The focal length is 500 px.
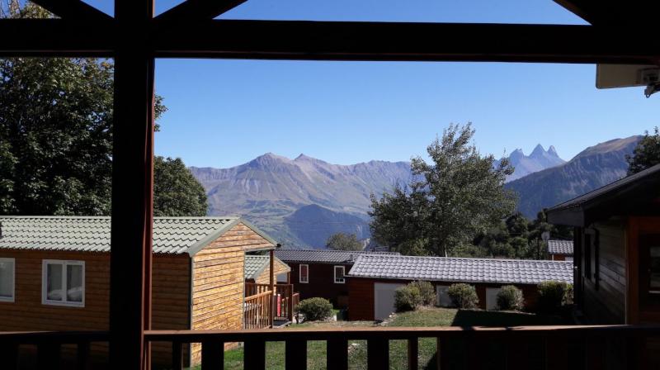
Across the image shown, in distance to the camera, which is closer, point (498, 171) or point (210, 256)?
point (210, 256)

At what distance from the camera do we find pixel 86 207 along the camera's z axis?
1908 centimetres

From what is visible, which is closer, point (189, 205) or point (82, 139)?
point (82, 139)

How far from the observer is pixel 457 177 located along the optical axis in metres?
31.6

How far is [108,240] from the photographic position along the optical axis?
11.4 meters

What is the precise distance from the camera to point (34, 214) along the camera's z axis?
18.6m

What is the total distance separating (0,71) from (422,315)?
59.7 feet

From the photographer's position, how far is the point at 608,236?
7.36 m

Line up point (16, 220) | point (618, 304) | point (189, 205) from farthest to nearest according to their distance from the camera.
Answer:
point (189, 205) > point (16, 220) > point (618, 304)

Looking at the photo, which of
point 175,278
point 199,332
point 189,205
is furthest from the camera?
point 189,205

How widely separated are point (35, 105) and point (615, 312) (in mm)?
20474

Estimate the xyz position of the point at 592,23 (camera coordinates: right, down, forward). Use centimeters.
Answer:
(140, -86, 269)

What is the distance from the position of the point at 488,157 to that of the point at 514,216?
16.1 m

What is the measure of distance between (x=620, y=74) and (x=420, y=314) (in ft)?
32.5

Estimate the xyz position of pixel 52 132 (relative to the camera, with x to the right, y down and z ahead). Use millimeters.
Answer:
(-10341, -1951, 18766)

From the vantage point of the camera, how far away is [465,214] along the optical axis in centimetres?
3114

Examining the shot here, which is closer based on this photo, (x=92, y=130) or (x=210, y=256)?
(x=210, y=256)

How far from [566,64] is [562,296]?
11.8m

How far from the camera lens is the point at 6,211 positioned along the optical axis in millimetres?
17734

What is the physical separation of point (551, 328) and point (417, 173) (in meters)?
29.6

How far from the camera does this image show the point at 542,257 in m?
39.6

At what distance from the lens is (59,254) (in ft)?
37.9

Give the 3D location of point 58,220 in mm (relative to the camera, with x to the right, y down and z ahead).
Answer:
(-7065, 936, 13133)
